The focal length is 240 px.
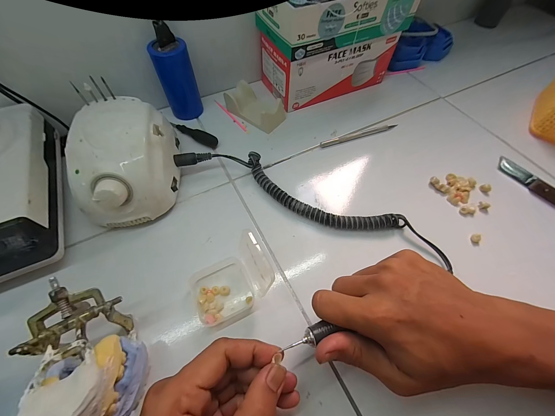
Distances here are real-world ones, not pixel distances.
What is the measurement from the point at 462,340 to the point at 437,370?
27 millimetres

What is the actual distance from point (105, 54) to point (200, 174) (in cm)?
24.2

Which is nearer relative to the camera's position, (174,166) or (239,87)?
(174,166)

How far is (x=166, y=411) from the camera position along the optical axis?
0.147 meters

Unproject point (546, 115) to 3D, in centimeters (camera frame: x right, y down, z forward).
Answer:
(38.8, -13.3, 35.0)

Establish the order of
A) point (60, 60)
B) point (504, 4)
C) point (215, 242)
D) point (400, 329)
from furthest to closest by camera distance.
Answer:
1. point (504, 4)
2. point (60, 60)
3. point (215, 242)
4. point (400, 329)

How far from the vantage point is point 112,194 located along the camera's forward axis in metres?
0.242

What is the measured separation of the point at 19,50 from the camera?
0.938 ft

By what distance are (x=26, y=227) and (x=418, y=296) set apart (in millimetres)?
345

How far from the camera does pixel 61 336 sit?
18.9cm

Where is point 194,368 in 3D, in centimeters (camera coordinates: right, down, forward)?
(-5.7, 11.1, 16.8)

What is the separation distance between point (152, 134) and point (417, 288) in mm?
304

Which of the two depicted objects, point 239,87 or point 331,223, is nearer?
point 331,223

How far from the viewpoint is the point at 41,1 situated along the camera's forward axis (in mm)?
293

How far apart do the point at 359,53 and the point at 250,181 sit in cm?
25.5

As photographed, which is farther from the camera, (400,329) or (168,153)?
(168,153)

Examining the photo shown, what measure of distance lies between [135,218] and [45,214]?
82 millimetres

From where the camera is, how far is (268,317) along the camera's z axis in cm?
25.1

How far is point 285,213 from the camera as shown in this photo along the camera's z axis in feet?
1.006

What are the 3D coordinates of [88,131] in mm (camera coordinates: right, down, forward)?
(-203, -82, 261)

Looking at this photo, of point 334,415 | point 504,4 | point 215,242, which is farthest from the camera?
point 504,4

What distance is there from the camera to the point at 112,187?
0.819ft

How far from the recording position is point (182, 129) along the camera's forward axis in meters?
0.369
